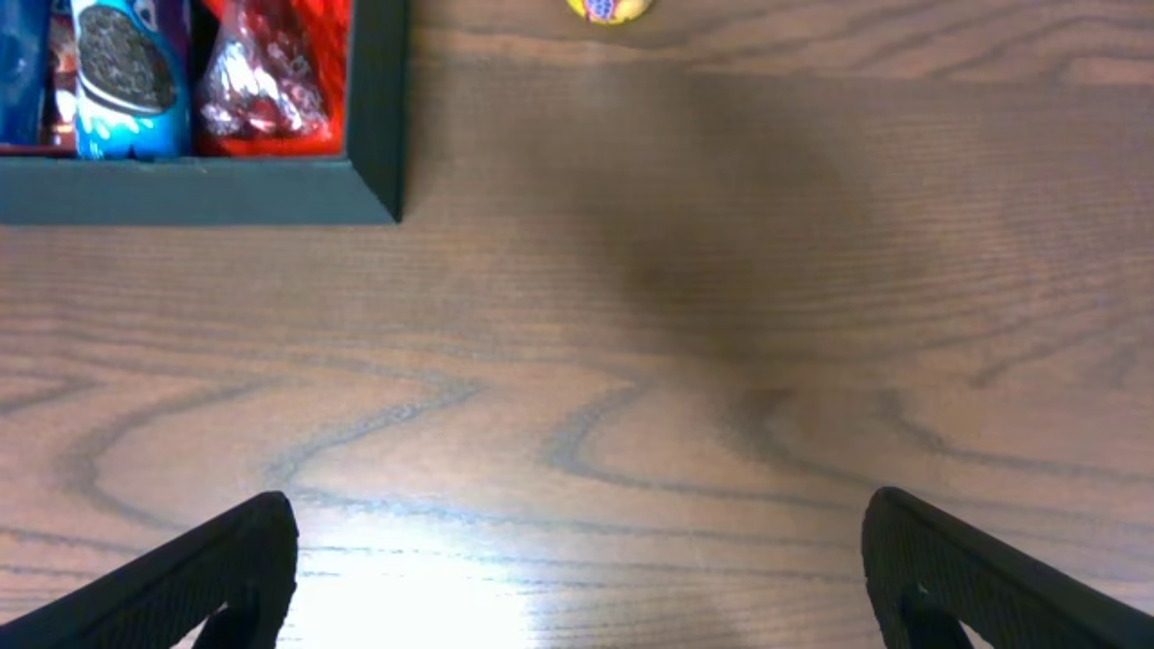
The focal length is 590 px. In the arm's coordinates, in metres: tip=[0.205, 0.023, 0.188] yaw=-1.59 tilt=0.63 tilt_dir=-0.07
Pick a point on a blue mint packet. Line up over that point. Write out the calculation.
Blue mint packet: pixel (134, 101)
Spot straight below the gripper: (556, 473)
Offset right in the picture ≈ -0.179 m
Offset up in the picture ≈ 0.154 m
Picture right, in the arm's axes = (cos(yaw), sin(yaw)) = (cos(-1.59), sin(-1.59)) = (-0.019, -1.000)
Picture up, in the arm's axes = (-sin(yaw), cos(yaw)) = (1.000, -0.019)
Move = offset right * picture right + offset up * picture up = -0.179 * (-0.019, -1.000) + 0.154 * (1.000, -0.019) = (0.157, 0.176) m
Target = tip + move = (0.205, 0.023) + (0.157, 0.176) = (0.362, 0.199) m
Distance to move = sqrt(0.157^2 + 0.176^2) = 0.236 m
Lined up to begin with (within 0.02 m)? 0.236 >= 0.02, so no
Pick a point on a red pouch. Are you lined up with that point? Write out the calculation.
Red pouch: pixel (271, 96)
Spot straight below the gripper: (556, 473)
Offset right in the picture ≈ -0.137 m
Offset up in the picture ≈ 0.174 m
Picture right, in the arm's axes = (cos(yaw), sin(yaw)) = (cos(-1.59), sin(-1.59)) = (-0.019, -1.000)
Picture up, in the arm's axes = (-sin(yaw), cos(yaw)) = (1.000, -0.019)
Move = offset right * picture right + offset up * picture up = -0.137 * (-0.019, -1.000) + 0.174 * (1.000, -0.019) = (0.177, 0.134) m
Target = tip + move = (0.205, 0.023) + (0.177, 0.134) = (0.382, 0.157) m
Distance to move = sqrt(0.177^2 + 0.134^2) = 0.222 m
Lined up (within 0.02 m)? 0.222 >= 0.02, so no
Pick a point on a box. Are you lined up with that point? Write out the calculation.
Box: pixel (338, 190)
Spot straight below the gripper: (556, 473)
Offset right in the picture ≈ -0.099 m
Offset up in the picture ≈ 0.124 m
Picture right, in the arm's axes = (cos(yaw), sin(yaw)) = (cos(-1.59), sin(-1.59)) = (-0.019, -1.000)
Picture up, in the arm's axes = (-sin(yaw), cos(yaw)) = (1.000, -0.019)
Move = offset right * picture right + offset up * picture up = -0.099 * (-0.019, -1.000) + 0.124 * (1.000, -0.019) = (0.126, 0.097) m
Target = tip + move = (0.205, 0.023) + (0.126, 0.097) = (0.331, 0.120) m
Distance to move = sqrt(0.126^2 + 0.097^2) = 0.159 m
Lined up (within 0.02 m)? 0.159 >= 0.02, so no
